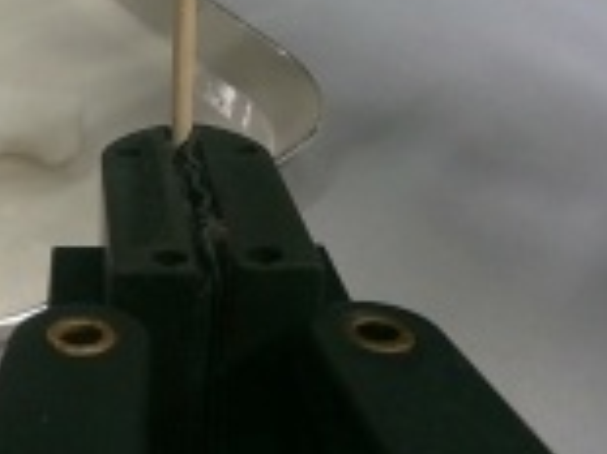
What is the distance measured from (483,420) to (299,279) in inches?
0.75

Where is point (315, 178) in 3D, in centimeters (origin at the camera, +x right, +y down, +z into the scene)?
(0.2, -1.5, 25.7)

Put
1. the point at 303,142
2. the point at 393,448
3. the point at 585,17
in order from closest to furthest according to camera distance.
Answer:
the point at 393,448
the point at 303,142
the point at 585,17

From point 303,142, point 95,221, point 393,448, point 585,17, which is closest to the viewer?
point 393,448

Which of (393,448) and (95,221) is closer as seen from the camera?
(393,448)

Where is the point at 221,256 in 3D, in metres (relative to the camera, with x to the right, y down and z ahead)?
(-0.008, 0.003, 0.081)

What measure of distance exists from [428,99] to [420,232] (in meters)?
0.067

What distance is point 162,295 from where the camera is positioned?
0.250ft

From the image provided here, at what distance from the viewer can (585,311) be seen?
259mm

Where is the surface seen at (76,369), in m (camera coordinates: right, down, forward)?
(-0.018, 0.011, 0.065)

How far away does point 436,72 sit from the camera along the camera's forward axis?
0.319 meters

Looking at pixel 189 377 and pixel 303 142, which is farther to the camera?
pixel 303 142

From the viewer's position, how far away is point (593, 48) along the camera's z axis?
0.371m

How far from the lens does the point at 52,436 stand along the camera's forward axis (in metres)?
0.058

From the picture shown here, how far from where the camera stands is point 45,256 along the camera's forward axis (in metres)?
0.203

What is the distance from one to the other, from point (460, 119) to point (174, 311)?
0.240 meters

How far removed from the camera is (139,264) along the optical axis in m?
0.077

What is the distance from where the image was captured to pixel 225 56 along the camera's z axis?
26.7 cm

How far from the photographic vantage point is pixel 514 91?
0.328m

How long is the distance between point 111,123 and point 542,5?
218 mm

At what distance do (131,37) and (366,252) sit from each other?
0.102 m

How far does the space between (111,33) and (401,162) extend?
0.100 metres
